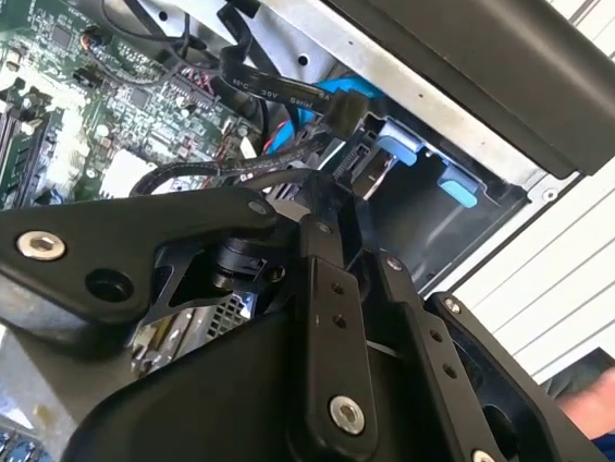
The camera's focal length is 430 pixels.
Depth of the blue plug at (396,145) from the viewer in millimetres?
Answer: Approximately 156 mm.
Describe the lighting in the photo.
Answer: Bright, daylight-like, with some shadowed areas
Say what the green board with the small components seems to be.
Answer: A printed circuit board
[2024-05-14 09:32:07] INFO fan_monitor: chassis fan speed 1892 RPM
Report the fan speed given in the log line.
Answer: 1892 RPM
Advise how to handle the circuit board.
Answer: Hold it by the edges and avoid static
